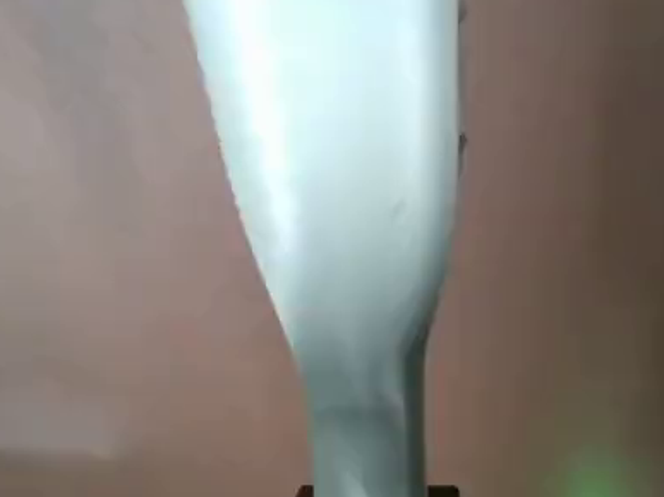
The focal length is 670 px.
### The spot at [84, 160] from the spot at [205, 177], distance? In centimeters, please. Roughly is fine. Leave out the unit.
6

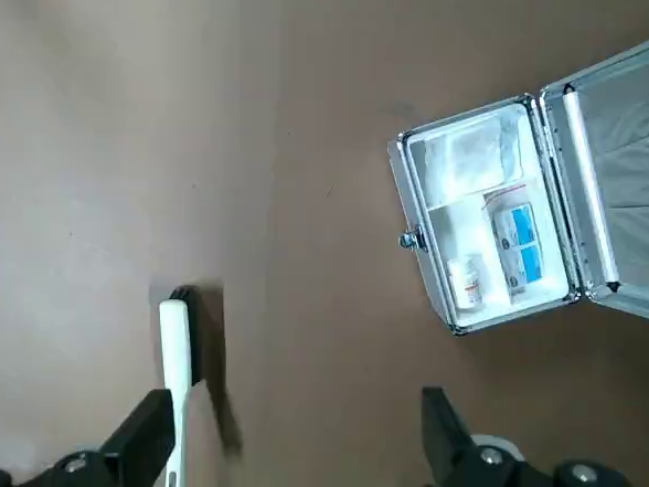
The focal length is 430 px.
### The spot at [491, 352] from the spot at [94, 355], distance? In centimeters, please. Roughly is fine. Leave out the unit.
60

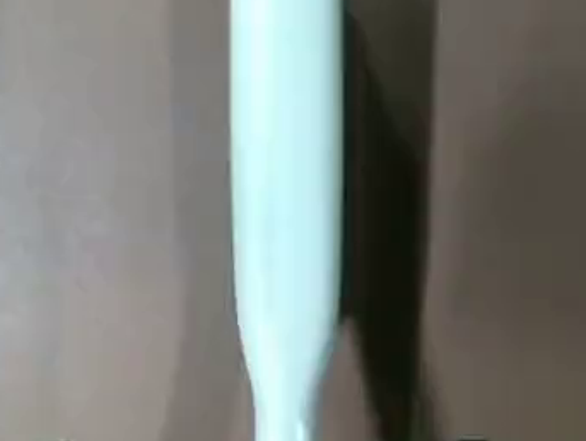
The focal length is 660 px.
### The spot at [583, 214] from the spot at [4, 388], distance? In centimeters, please. Roughly is fine. Leave out the unit.
27

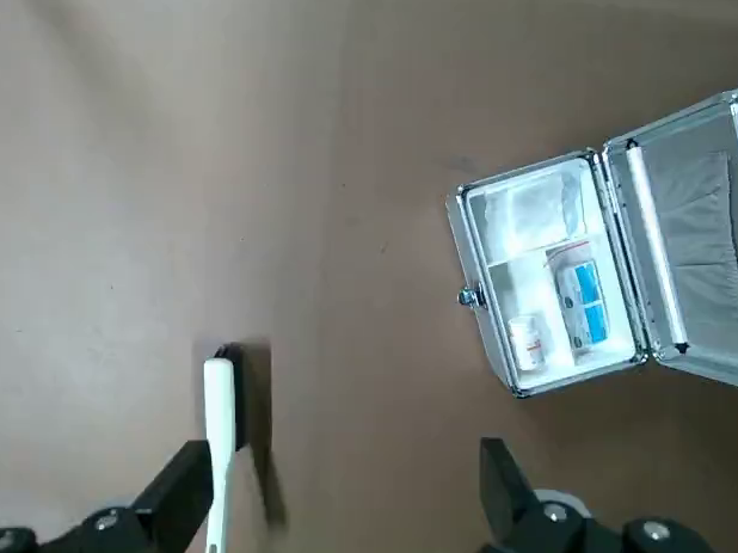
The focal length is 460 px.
### The spot at [594, 290] from the spot at [423, 438], distance? In centimeters, please. Roughly is fine. Leave out the unit.
30

